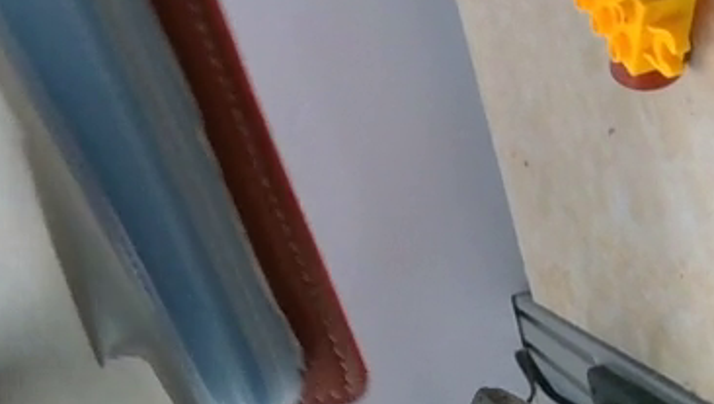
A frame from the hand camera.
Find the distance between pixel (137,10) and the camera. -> It's 5.0 inches away.
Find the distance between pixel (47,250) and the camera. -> It's 4.9 inches away.
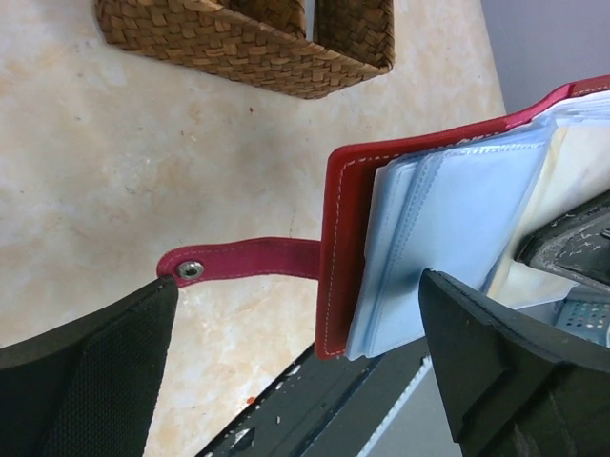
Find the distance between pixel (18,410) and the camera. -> It's 2.5 inches away.
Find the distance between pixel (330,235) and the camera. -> It's 5.0 inches away.
